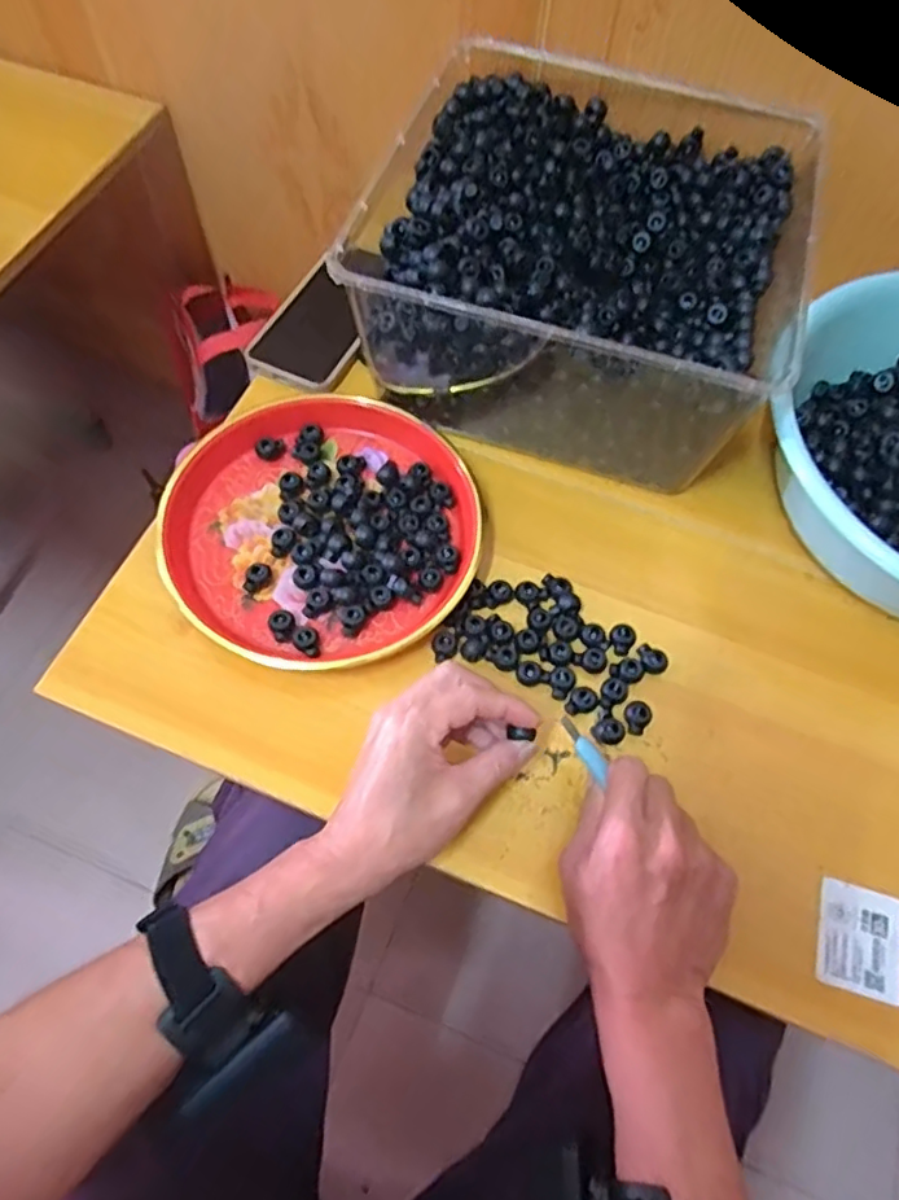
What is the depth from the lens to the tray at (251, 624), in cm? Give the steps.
Opposite edges: (156, 532), (482, 532)
Actual span parallel to the image plane ≈ 23.6 cm
Span in the image = 482 - 156 = 326 px
Focal length ≈ 740 px
Distance = focal length · actual span / span in the image = 740 · 23.6 / 326 = 53.6 cm
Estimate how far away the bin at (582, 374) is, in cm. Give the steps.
Opposite edges: (336, 240), (798, 356)
Actual span parallel to the image plane ≈ 37.1 cm
Span in the image = √((798 - 336)² + (356 - 240)²) = 476 px
Distance = focal length · actual span / span in the image = 740 · 37.1 / 476 = 57.7 cm
